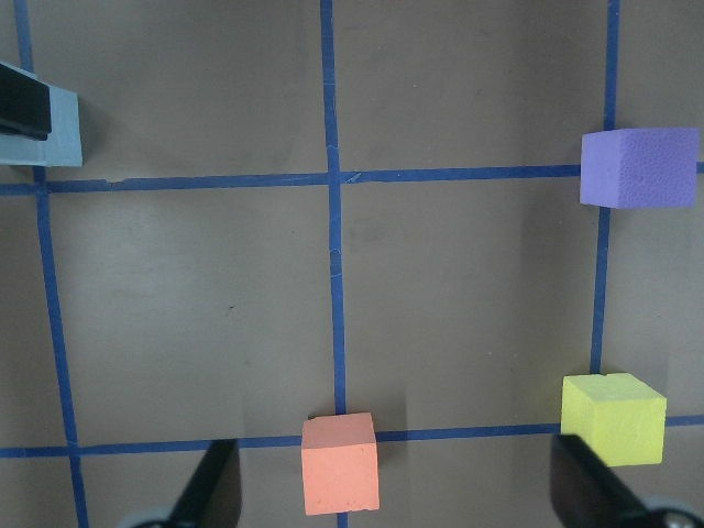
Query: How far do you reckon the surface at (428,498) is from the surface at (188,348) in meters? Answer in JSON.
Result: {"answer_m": 0.267}
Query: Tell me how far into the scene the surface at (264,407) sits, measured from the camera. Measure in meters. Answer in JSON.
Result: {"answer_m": 0.466}
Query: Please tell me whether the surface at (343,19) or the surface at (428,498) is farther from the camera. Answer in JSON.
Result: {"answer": "surface at (428,498)"}
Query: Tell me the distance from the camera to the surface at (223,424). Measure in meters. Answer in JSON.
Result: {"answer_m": 0.468}
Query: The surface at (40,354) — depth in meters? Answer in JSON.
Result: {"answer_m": 0.449}
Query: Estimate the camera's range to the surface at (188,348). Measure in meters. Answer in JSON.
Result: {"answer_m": 0.454}
